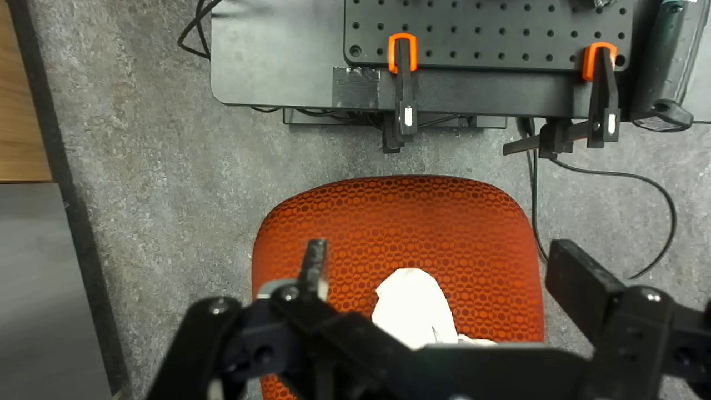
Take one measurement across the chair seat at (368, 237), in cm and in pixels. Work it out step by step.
True span ≈ 50.3 cm
Opposite edges: (266, 217), (538, 272)
Apparent span = √((538 − 266)² + (272 − 217)²) = 278 px
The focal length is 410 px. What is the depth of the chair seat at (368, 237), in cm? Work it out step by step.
Depth = focal length × true span ÷ apparent span = 410 × 50.3 ÷ 278 = 74.2 cm
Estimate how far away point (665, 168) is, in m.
1.285
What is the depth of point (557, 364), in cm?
9.0
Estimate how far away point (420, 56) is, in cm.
44.9
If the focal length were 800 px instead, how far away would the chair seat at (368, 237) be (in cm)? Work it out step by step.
Depth = focal length × true span ÷ apparent span = 800 × 50.3 ÷ 278 = 144.7 cm
